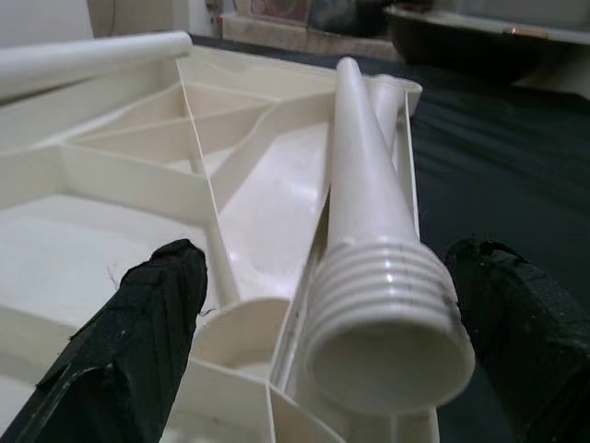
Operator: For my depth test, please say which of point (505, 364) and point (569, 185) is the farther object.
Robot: point (569, 185)
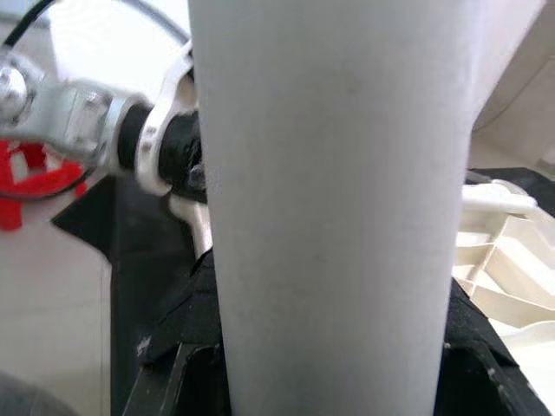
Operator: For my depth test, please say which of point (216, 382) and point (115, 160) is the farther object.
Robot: point (115, 160)
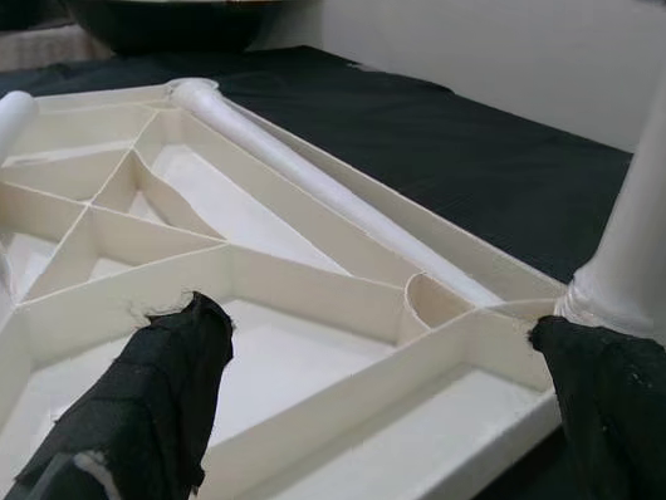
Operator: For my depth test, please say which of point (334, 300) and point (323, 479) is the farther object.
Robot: point (334, 300)
